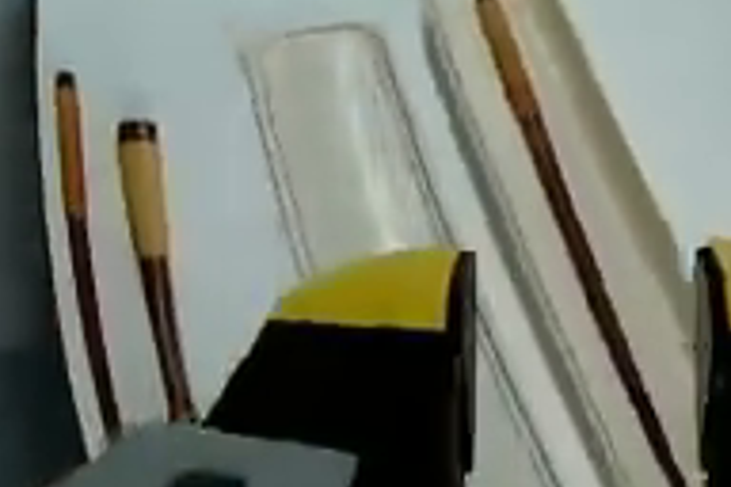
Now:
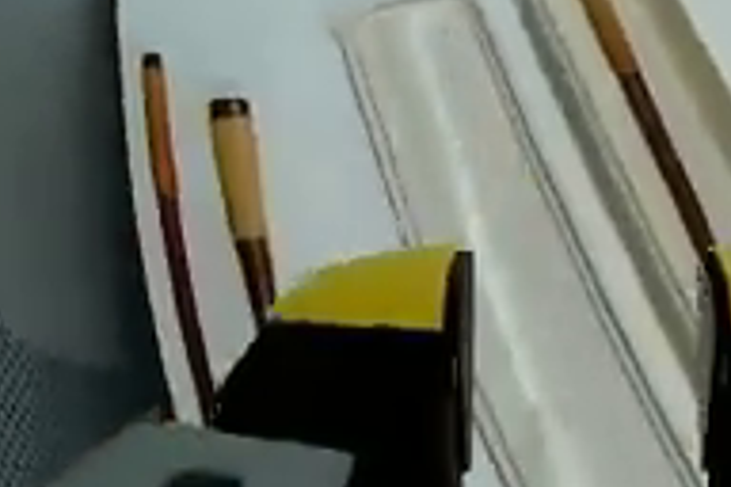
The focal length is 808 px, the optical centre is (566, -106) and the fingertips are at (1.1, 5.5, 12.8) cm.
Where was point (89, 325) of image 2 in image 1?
[2, 326]
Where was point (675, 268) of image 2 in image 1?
[558, 308]
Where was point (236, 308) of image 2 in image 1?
[136, 323]
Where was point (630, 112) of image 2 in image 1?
[526, 151]
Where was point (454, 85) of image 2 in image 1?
[357, 116]
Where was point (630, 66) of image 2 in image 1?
[529, 105]
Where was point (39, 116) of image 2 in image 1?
out of view
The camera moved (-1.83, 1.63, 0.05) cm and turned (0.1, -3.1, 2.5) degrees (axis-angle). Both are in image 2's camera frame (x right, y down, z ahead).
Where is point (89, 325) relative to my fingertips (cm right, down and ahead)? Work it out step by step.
Match in image 1: (2, 326)
Lens distortion: too large to triangulate
Depth by eye ≈ 20.5 cm
Right of the camera ≈ -15.9 cm
Down from the camera ≈ 14.3 cm
Offset = (right, down, depth) - fingertips = (-15.9, 14.3, 20.5) - (1.1, 5.5, 12.8) = (-17.0, 8.8, 7.7) cm
Between the fingers? no
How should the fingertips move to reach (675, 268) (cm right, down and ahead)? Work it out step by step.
Match in image 1: (558, 308)
Lens distortion: too large to triangulate
Depth by eye ≈ 25.2 cm
Right of the camera ≈ 3.7 cm
Down from the camera ≈ 12.7 cm
Offset = (right, down, depth) - fingertips = (3.7, 12.7, 25.2) - (1.1, 5.5, 12.8) = (2.6, 7.2, 12.4) cm
Between the fingers? no
